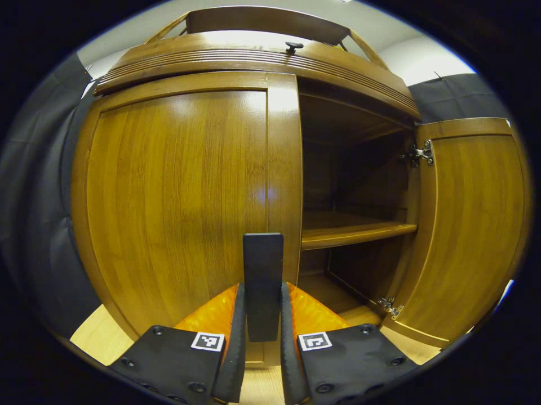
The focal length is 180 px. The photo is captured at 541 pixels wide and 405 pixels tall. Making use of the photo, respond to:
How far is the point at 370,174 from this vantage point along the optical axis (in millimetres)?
399

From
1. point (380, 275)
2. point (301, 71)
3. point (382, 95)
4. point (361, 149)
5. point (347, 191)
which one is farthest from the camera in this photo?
point (347, 191)

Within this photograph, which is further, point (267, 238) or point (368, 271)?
point (368, 271)

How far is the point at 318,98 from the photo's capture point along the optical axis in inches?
8.10

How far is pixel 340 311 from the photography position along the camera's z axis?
0.367 metres

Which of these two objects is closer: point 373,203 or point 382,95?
point 382,95

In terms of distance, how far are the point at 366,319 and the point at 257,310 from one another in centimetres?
38.7

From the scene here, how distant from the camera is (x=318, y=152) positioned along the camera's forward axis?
54.6 cm

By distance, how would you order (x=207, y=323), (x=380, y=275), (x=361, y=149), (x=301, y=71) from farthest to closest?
(x=361, y=149)
(x=380, y=275)
(x=301, y=71)
(x=207, y=323)

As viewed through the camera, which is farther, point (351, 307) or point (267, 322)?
point (351, 307)

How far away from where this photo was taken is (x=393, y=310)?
26.2 centimetres

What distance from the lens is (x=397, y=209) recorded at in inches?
12.28

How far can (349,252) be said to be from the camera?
1.624 ft

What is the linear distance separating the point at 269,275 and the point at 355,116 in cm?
30.5

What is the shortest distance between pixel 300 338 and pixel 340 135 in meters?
0.458

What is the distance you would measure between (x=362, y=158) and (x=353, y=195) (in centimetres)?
12.1

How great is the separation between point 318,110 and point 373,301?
507 millimetres

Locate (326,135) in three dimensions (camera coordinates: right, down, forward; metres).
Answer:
(0.147, -0.197, 0.427)

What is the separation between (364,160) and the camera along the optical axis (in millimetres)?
419

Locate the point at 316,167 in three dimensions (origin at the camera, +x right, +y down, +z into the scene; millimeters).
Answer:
(149, -125, 552)

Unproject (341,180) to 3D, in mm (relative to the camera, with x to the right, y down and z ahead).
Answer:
(223, -80, 534)

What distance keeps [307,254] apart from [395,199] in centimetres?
37.2

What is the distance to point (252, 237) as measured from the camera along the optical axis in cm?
12.1
